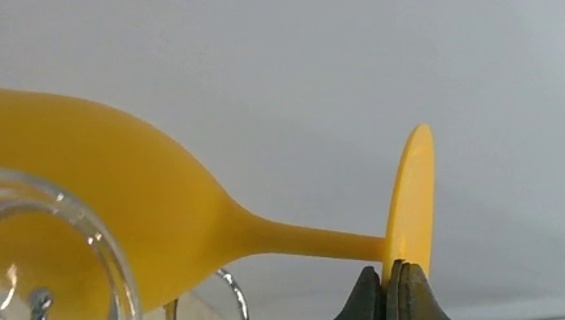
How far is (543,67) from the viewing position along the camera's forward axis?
49.1cm

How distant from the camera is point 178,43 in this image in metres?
0.51

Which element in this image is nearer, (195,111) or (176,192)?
(176,192)

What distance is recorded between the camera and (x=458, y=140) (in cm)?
58.9

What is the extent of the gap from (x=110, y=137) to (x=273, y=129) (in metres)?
0.44

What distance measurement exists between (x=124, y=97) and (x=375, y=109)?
0.23 meters

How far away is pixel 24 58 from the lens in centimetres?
53.1

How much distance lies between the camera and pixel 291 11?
1.533ft

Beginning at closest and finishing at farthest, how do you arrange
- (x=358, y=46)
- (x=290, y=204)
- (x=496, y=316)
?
(x=358, y=46) → (x=290, y=204) → (x=496, y=316)

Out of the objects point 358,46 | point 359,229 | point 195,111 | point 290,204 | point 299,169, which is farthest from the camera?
point 359,229

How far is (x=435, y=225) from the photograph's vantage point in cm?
74.2

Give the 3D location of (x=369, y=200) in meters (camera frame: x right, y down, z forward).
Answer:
(0.110, 0.050, 0.696)

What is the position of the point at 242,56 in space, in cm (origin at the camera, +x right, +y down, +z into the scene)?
(-3.2, -8.9, 51.4)

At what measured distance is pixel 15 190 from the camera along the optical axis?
5.65 inches

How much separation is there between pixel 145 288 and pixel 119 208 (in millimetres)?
21

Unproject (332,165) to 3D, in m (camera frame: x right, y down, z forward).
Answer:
(0.058, 0.006, 0.639)

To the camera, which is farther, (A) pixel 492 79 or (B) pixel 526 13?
(A) pixel 492 79

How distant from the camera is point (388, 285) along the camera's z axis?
12.4cm

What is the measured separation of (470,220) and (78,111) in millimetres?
647

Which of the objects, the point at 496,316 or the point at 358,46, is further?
the point at 496,316

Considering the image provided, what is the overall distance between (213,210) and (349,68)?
1.259 feet

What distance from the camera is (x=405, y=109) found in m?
0.56

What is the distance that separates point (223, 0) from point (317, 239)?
1.141 feet
